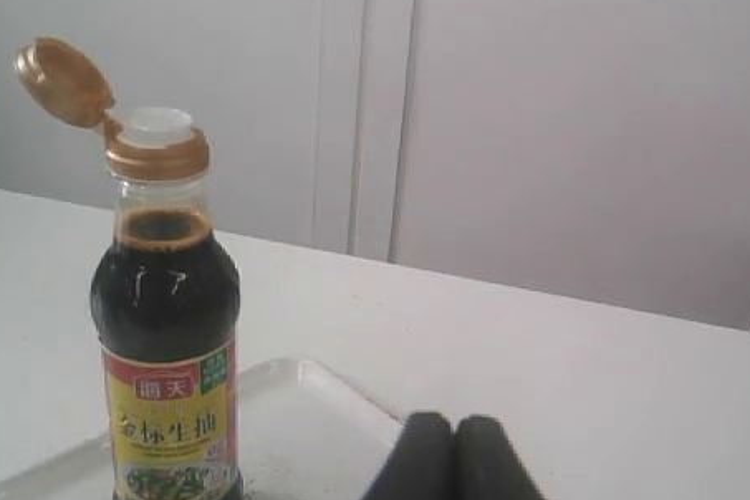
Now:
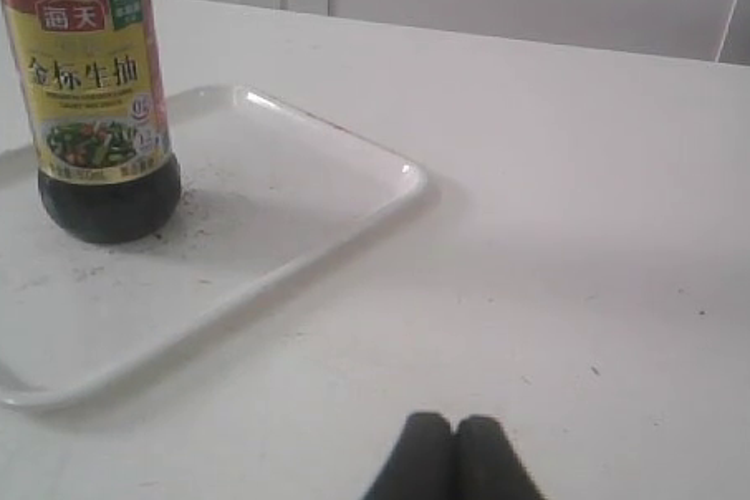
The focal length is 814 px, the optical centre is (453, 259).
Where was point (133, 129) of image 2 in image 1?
[205, 470]
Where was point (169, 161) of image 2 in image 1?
[234, 485]
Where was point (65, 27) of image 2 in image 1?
[157, 397]
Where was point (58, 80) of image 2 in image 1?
[144, 435]
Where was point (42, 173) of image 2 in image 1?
[117, 496]
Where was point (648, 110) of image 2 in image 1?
[694, 395]
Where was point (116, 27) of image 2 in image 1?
[203, 392]
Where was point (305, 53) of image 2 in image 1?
[368, 312]
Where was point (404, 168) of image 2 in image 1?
hidden
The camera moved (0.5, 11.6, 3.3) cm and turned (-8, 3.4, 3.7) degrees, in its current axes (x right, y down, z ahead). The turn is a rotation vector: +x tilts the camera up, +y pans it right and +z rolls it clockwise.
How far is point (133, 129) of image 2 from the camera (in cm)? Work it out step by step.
In image 1: (205, 470)
Lens distortion: small
Without the rotation = (205, 470) rotated by (8, -3.4, -3.7) degrees = (169, 372)
Disparity in y = 372 - 129 = 243 px
Pixels from centre = 372 - 259 = 113 px
Depth = (focal length * move down - pixels from centre * move ahead) / disparity = (814 * 11.6 - 113 * 3.3) / 243 = (9442.4 - 372.9) / 243 = 9069.5 / 243 = 37.3 cm
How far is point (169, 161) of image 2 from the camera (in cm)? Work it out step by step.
In image 1: (234, 485)
Lens distortion: small
Without the rotation = (234, 485) rotated by (8, -3.4, -3.7) degrees = (200, 384)
Disparity in y = 384 - 161 = 223 px
Pixels from centre = 384 - 259 = 125 px
Depth = (focal length * move down - pixels from centre * move ahead) / disparity = (814 * 11.6 - 125 * 3.3) / 223 = (9442.4 - 412.5) / 223 = 9029.9 / 223 = 40.5 cm
